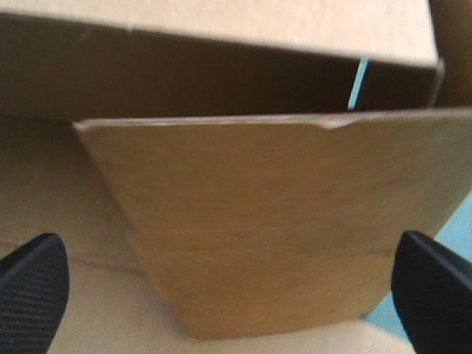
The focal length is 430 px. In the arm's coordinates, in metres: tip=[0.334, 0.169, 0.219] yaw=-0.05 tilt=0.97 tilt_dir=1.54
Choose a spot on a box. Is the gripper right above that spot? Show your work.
Box: at (0, 164)
Where the gripper would land: (231, 350)
Offset right in the picture ≈ -0.163 m
Offset up in the picture ≈ 0.121 m
Picture right, in the arm's axes = (cos(yaw), sin(yaw)) = (cos(-0.05), sin(-0.05)) = (0.999, -0.050)
Picture up, in the arm's axes = (-sin(yaw), cos(yaw)) = (0.050, 0.999)
Move = offset right × picture right + offset up × picture up = -0.163 × (0.999, -0.050) + 0.121 × (0.050, 0.999) = (-0.157, 0.129) m
New position = tip + move = (0.334, 0.169) + (-0.157, 0.129) = (0.177, 0.298) m
Distance to move = √((-0.157)² + 0.129²) = 0.203 m
Lined up (within 0.02 m)? 0.203 ≥ 0.02, so no
